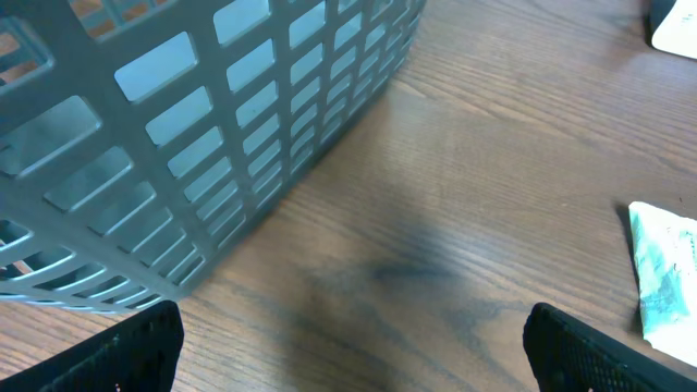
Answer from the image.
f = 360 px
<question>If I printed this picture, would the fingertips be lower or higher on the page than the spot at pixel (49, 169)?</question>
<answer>lower</answer>
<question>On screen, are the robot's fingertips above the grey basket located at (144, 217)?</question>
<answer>no</answer>
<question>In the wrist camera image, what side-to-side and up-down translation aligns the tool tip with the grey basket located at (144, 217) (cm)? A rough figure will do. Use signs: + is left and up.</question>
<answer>+8, +0</answer>
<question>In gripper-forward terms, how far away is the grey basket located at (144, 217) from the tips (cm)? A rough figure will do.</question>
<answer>5</answer>
